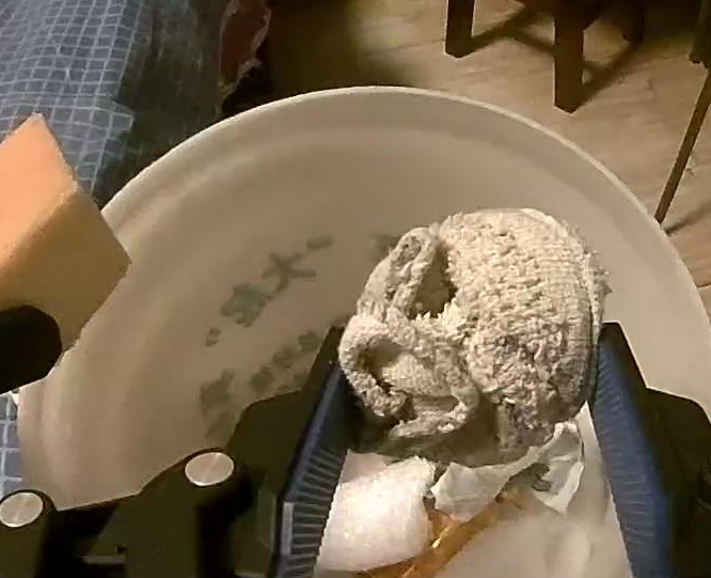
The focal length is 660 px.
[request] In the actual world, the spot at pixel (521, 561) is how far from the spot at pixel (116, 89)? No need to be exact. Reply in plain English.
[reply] The segment joining the spot at pixel (521, 561) and the spot at pixel (116, 89) has a length of 0.36 m.
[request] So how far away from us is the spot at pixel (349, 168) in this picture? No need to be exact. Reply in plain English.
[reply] The spot at pixel (349, 168) has a depth from the camera of 0.30 m.
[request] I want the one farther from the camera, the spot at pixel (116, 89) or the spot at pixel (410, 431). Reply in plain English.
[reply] Between the spot at pixel (116, 89) and the spot at pixel (410, 431), the one lying at greater depth is the spot at pixel (116, 89).
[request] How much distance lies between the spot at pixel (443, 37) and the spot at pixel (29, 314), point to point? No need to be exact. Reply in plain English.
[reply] The actual distance between the spot at pixel (443, 37) and the spot at pixel (29, 314) is close to 1.09 m.
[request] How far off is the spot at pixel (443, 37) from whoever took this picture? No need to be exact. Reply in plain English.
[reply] The camera is separated from the spot at pixel (443, 37) by 1.10 m.
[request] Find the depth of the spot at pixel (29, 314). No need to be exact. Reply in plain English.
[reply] The spot at pixel (29, 314) lies at roughly 0.13 m from the camera.
